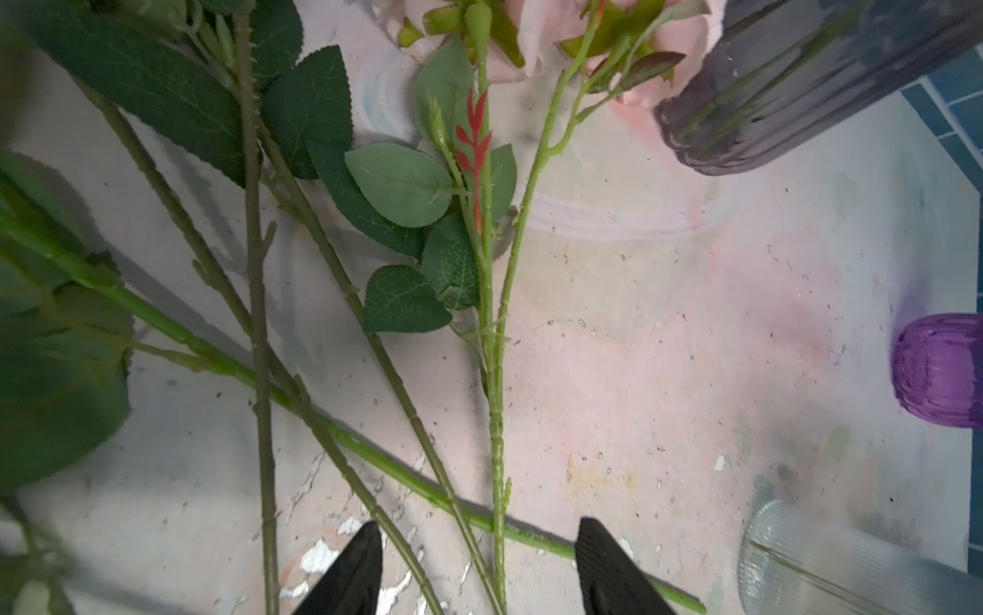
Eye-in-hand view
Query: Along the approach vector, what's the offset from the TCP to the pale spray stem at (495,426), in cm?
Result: 5.3 cm
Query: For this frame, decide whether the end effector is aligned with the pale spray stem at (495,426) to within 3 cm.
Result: Yes
